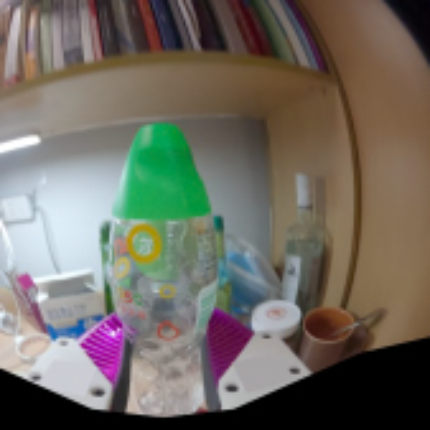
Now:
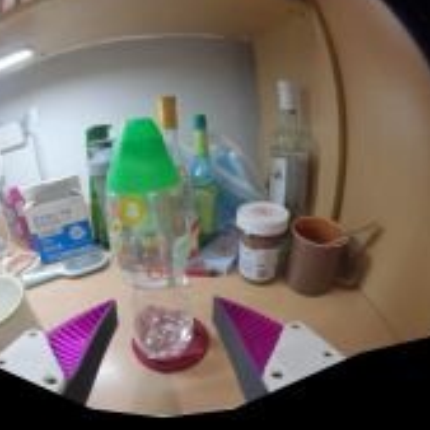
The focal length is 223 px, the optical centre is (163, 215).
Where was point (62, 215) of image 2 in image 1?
[76, 309]
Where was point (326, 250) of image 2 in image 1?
[333, 345]
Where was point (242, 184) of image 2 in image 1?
[256, 279]
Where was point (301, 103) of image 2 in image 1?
[317, 192]
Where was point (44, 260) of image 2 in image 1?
hidden
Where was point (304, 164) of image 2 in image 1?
[317, 259]
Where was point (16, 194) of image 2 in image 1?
[28, 281]
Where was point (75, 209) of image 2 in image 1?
[89, 305]
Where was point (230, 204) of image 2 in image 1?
[244, 296]
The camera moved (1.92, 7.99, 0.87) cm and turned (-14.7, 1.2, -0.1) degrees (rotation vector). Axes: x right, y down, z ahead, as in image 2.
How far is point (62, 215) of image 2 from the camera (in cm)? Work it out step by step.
Match in image 1: (76, 309)
Lens distortion: too large to triangulate
Estimated depth ≈ 39.3 cm
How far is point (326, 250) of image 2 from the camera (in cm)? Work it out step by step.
Match in image 1: (333, 345)
Lens distortion: too large to triangulate
Estimated depth ≈ 23.1 cm
